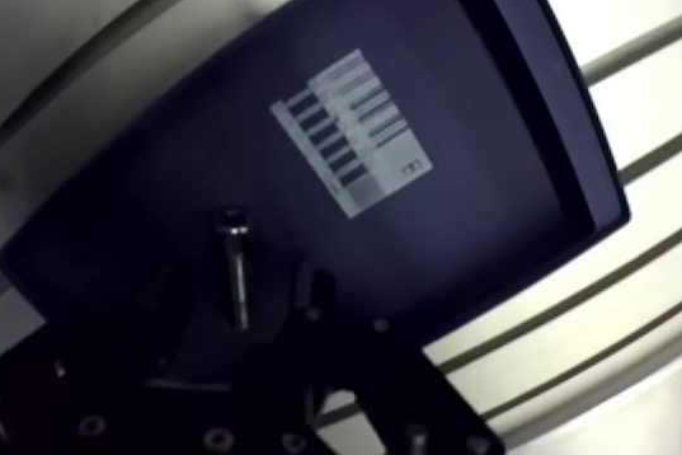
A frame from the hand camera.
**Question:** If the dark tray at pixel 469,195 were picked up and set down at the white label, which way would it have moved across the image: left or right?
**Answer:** Left.

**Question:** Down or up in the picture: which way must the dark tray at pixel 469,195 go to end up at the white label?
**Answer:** Up.

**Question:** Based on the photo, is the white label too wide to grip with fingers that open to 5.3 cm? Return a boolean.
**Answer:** False

